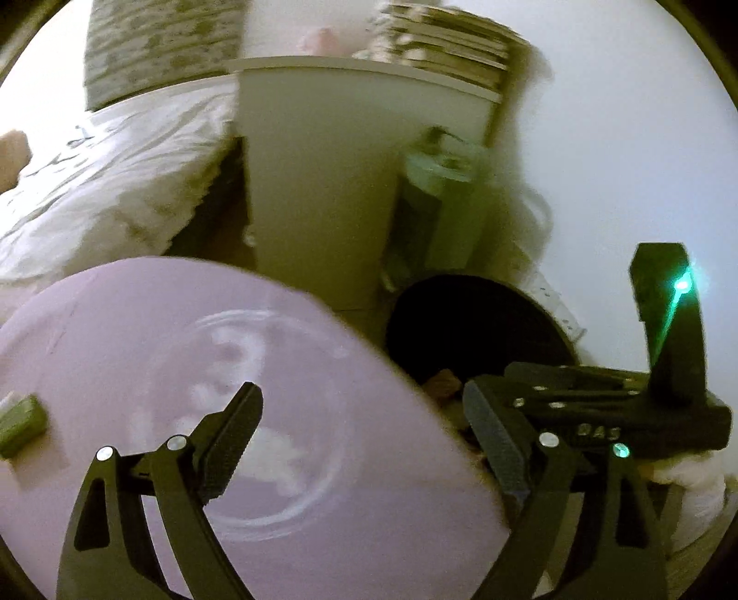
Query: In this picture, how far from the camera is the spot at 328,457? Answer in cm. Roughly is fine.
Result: approximately 14 cm
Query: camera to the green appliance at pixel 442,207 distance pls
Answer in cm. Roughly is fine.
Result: approximately 48 cm
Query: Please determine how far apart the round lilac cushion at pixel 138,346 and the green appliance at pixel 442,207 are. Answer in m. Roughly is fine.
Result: approximately 0.49 m
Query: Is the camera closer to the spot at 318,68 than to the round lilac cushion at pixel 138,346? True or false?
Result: false
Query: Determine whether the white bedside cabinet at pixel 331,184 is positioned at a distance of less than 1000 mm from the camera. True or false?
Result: true
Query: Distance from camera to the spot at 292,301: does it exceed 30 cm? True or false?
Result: false
